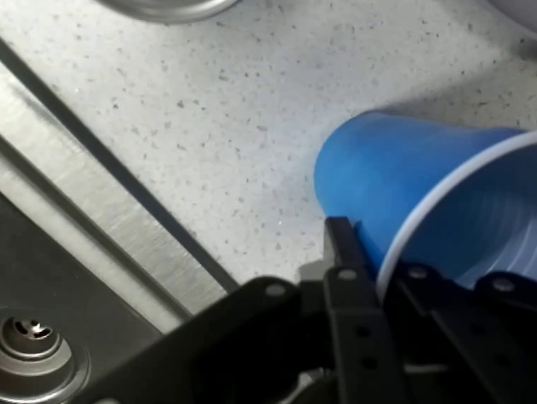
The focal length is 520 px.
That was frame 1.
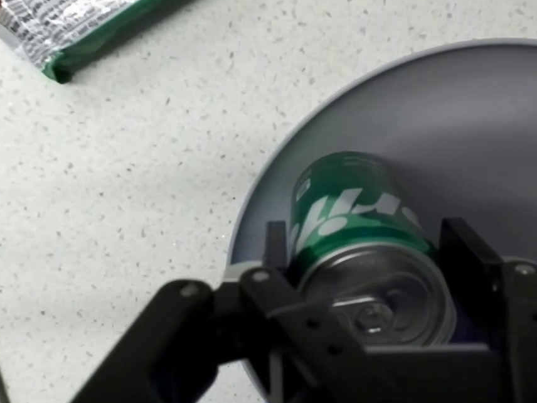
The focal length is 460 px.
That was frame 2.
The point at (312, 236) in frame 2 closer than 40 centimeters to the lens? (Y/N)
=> Y.
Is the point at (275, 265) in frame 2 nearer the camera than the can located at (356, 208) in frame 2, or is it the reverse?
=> The point at (275, 265) in frame 2.
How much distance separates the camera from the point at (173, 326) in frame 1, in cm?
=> 28.1 centimeters.
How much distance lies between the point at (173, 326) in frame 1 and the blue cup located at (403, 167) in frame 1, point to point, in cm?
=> 17.7 centimeters.
